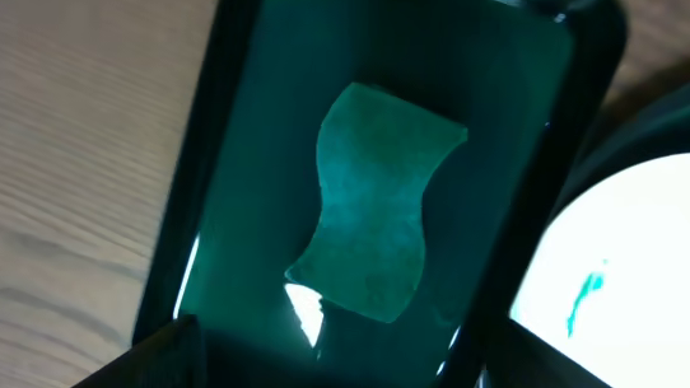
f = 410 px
### Tell me how far into the scene the spot at (380, 171) sits, measured from the camera. Report lengths in m.
0.220 m

### Measure the straight-line distance from the spot at (639, 172) to the spot at (654, 241). Report lengths in m.
0.048 m

### Find the depth of the spot at (470, 163). Report lengths in m.
0.240 m

